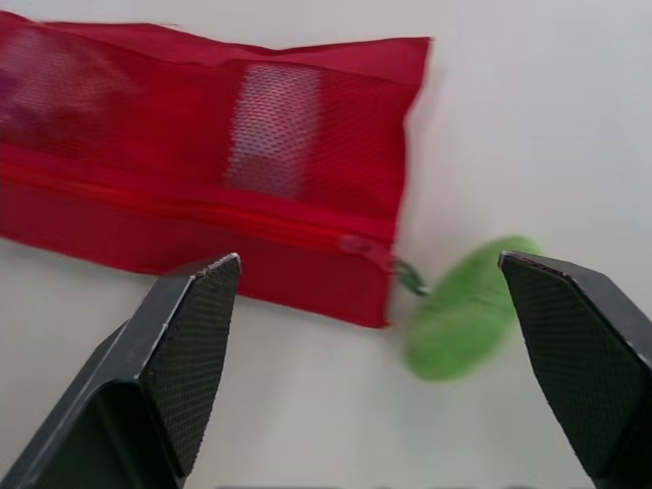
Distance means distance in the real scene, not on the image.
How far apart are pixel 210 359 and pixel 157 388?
0.83 inches

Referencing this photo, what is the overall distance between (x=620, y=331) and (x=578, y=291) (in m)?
0.01

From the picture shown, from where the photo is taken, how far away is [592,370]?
2.62 inches

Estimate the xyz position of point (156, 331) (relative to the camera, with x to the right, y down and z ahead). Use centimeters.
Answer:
(-2.7, 1.3, 6.2)

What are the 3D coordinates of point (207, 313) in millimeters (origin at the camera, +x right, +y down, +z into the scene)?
(-24, 13, 78)

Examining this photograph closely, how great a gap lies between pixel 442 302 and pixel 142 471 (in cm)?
14.8

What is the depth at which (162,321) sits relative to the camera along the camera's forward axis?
6.3 centimetres

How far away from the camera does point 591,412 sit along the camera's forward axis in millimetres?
68

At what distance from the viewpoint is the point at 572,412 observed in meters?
0.07

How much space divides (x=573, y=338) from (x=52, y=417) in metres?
0.08

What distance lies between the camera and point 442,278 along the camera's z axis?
0.637 ft

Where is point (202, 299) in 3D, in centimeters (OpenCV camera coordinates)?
(-2.4, 1.0, 7.5)

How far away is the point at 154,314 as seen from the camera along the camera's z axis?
0.213ft

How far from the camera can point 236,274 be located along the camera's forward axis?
101mm

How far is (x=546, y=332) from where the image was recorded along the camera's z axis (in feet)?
0.27

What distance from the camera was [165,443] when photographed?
6.1 centimetres

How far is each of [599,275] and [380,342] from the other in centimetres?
11.9
